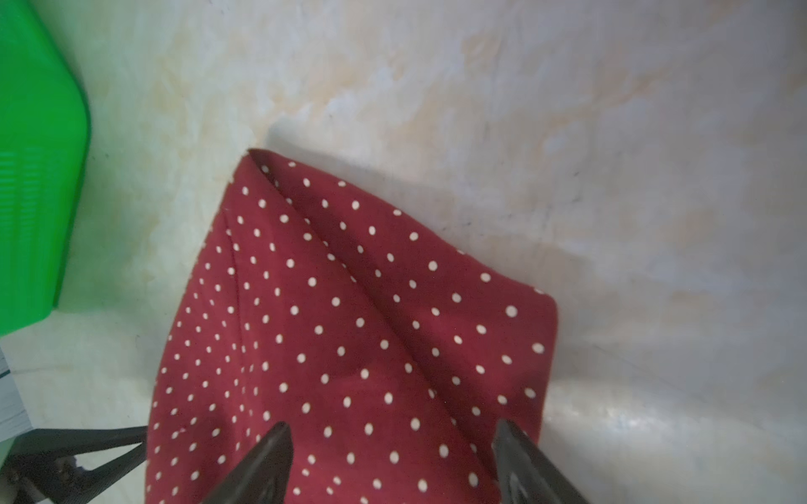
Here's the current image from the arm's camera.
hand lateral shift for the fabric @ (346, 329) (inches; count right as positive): -0.9
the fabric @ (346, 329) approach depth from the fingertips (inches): 1.4
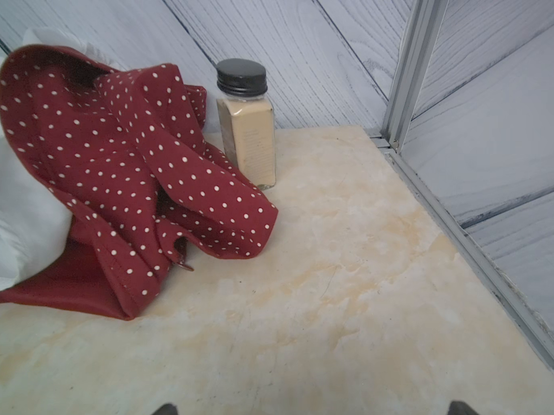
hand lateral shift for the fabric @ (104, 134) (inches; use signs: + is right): -6.4
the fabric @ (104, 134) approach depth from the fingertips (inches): 6.0
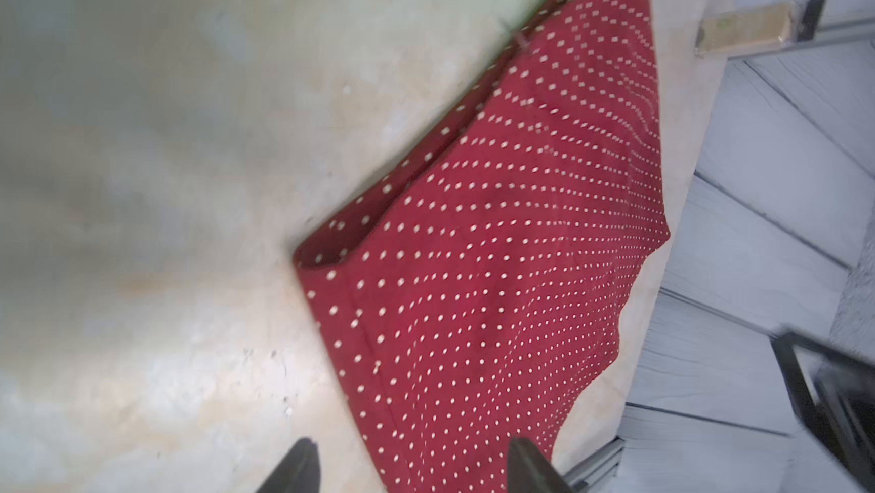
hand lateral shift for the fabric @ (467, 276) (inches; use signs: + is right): +1.8
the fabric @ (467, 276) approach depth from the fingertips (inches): 4.9
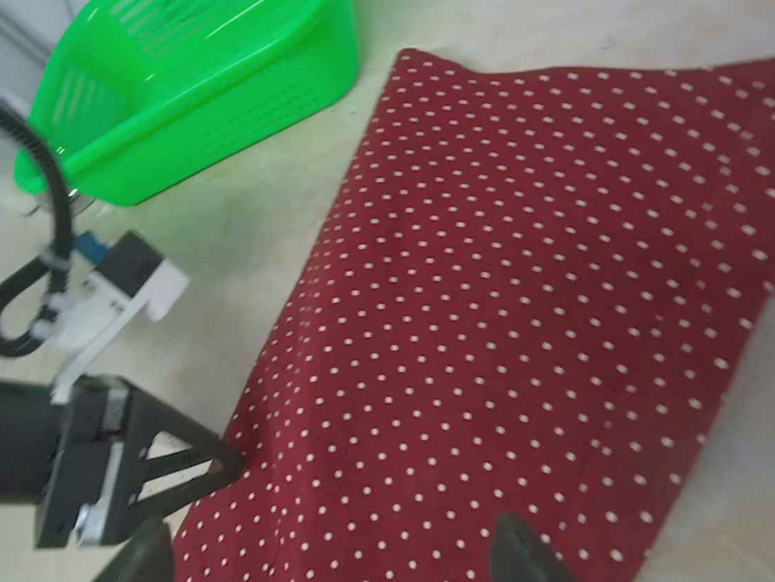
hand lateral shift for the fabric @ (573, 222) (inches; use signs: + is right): +4.8
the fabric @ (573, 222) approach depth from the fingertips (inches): 6.4
